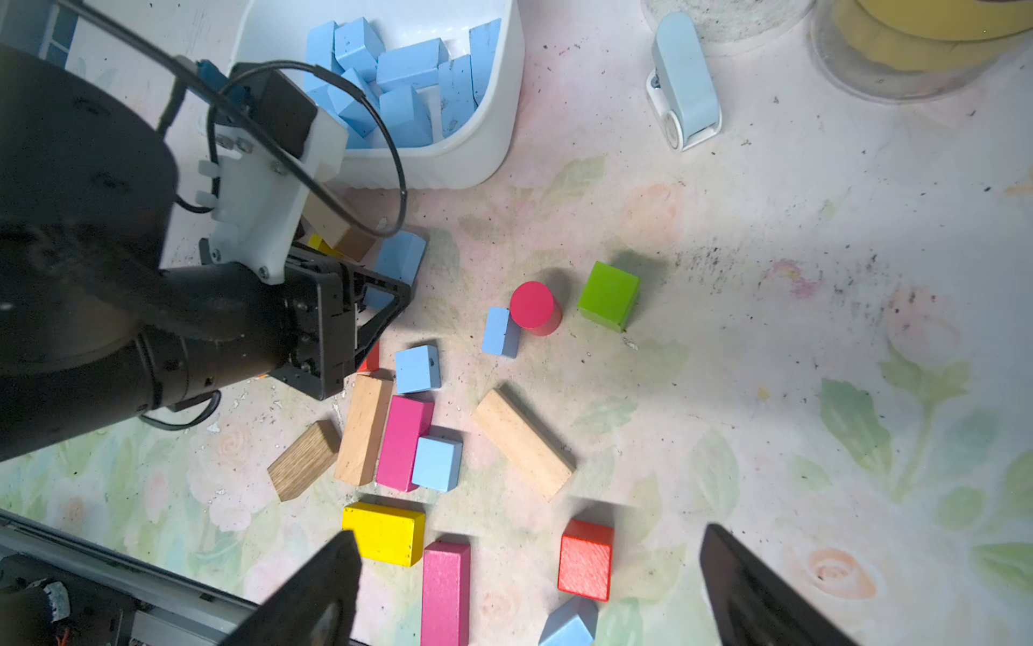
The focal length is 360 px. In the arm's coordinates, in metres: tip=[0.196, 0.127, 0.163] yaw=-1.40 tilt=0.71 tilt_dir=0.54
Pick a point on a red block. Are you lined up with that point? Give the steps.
Red block: pixel (586, 546)
Going straight down, the gripper lands at: (591, 462)
Offset right in the image ≈ -0.001 m
Offset up in the image ≈ -0.039 m
Image right, in the arm's axes = (cos(yaw), sin(yaw)) = (cos(-1.40), sin(-1.40)) = (0.170, -0.985)
Image up, in the arm's axes = (-sin(yaw), cos(yaw)) = (0.985, 0.170)
Move = offset right * image right + offset up * image up = -0.001 * (0.170, -0.985) + (-0.039) * (0.985, 0.170) = (-0.039, -0.006) m
New position = tip + move = (0.196, 0.127) + (-0.039, -0.006) = (0.157, 0.121) m
Length of the move = sqrt((-0.039)^2 + (-0.006)^2) = 0.039 m
Lined up (within 0.02 m)? 0.039 >= 0.02, so no
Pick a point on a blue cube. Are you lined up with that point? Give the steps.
Blue cube: pixel (436, 472)
Going straight down, the gripper lands at: (591, 462)
Offset right in the image ≈ -0.105 m
Offset up in the image ≈ -0.009 m
Image right, in the arm's axes = (cos(yaw), sin(yaw)) = (cos(-1.40), sin(-1.40)) = (0.170, -0.985)
Image up, in the arm's axes = (-sin(yaw), cos(yaw)) = (0.985, 0.170)
Move = offset right * image right + offset up * image up = -0.105 * (0.170, -0.985) + (-0.009) * (0.985, 0.170) = (-0.027, 0.102) m
New position = tip + move = (0.196, 0.127) + (-0.027, 0.102) = (0.169, 0.229) m
Length of the move = sqrt((-0.027)^2 + 0.102^2) = 0.106 m
Lined up (within 0.02 m)? 0.106 >= 0.02, so no
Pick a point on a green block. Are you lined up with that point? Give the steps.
Green block: pixel (611, 290)
Going straight down, the gripper lands at: (591, 462)
Offset right in the image ≈ 0.018 m
Offset up in the image ≈ 0.098 m
Image right, in the arm's axes = (cos(yaw), sin(yaw)) = (cos(-1.40), sin(-1.40)) = (0.170, -0.985)
Image up, in the arm's axes = (-sin(yaw), cos(yaw)) = (0.985, 0.170)
Move = offset right * image right + offset up * image up = 0.018 * (0.170, -0.985) + 0.098 * (0.985, 0.170) = (0.100, -0.001) m
New position = tip + move = (0.196, 0.127) + (0.100, -0.001) = (0.296, 0.126) m
Length of the move = sqrt(0.100^2 + (-0.001)^2) = 0.100 m
Lined up (within 0.02 m)? 0.100 >= 0.02, so no
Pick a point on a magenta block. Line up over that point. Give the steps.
Magenta block: pixel (410, 413)
Going straight down, the gripper lands at: (591, 462)
Offset right in the image ≈ -0.127 m
Offset up in the image ≈ 0.027 m
Image right, in the arm's axes = (cos(yaw), sin(yaw)) = (cos(-1.40), sin(-1.40)) = (0.170, -0.985)
Image up, in the arm's axes = (-sin(yaw), cos(yaw)) = (0.985, 0.170)
Move = offset right * image right + offset up * image up = -0.127 * (0.170, -0.985) + 0.027 * (0.985, 0.170) = (0.005, 0.130) m
New position = tip + move = (0.196, 0.127) + (0.005, 0.130) = (0.201, 0.257) m
Length of the move = sqrt(0.005^2 + 0.130^2) = 0.130 m
Already lined up (within 0.02 m)? 0.130 >= 0.02, so no
